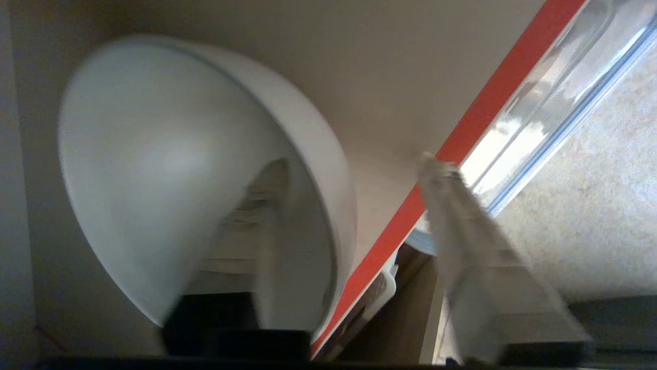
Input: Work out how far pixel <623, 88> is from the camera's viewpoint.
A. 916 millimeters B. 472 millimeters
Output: B.
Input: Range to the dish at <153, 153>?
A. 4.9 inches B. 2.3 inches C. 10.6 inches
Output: A.
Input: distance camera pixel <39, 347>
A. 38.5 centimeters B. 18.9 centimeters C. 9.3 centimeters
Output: A.
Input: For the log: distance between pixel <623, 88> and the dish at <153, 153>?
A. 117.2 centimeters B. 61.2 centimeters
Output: B.
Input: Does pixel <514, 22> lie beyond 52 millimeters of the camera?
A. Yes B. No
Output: A.
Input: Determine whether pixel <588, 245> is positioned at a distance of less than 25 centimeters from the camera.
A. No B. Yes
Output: A.
